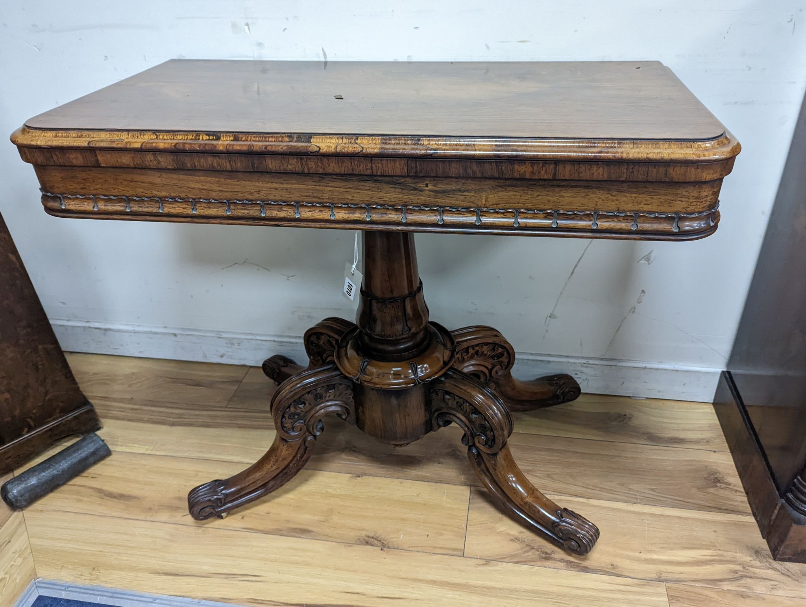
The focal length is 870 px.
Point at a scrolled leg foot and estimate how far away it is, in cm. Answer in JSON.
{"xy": [501, 463], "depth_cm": 129.5}
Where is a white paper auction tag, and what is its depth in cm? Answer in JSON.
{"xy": [352, 275], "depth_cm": 123.9}
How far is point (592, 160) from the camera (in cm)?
91.1
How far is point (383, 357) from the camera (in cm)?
125.8
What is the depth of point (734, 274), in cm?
142.4
